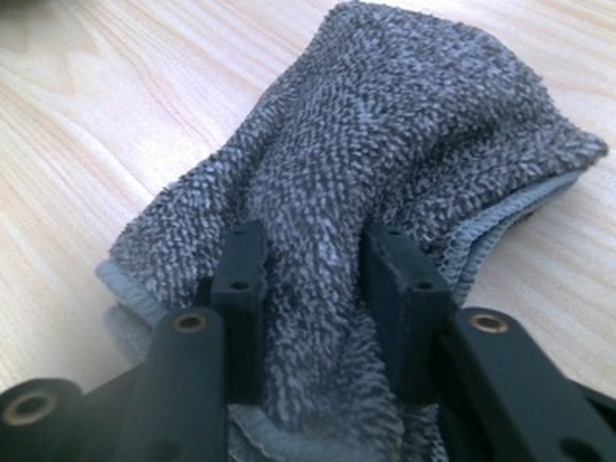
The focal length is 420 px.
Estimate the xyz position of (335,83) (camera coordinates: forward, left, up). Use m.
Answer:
(0.107, -0.007, 0.037)

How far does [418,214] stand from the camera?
98 mm

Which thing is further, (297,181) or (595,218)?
(595,218)

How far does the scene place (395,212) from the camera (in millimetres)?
99

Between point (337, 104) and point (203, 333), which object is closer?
point (203, 333)

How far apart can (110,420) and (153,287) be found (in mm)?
43

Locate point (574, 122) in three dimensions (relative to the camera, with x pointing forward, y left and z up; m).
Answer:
(0.154, -0.094, 0.038)

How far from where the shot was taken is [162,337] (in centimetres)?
6.3

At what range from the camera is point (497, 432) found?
0.169 ft

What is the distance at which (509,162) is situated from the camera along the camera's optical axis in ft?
0.319

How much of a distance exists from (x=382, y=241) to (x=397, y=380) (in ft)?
0.091

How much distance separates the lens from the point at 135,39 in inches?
7.23

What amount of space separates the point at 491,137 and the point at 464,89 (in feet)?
0.042

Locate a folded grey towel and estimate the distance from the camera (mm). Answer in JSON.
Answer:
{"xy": [389, 181], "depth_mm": 94}

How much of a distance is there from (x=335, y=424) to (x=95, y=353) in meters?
0.077

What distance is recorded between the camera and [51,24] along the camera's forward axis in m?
0.191

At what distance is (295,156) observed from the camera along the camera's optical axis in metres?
0.100

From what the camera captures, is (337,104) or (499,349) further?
(337,104)
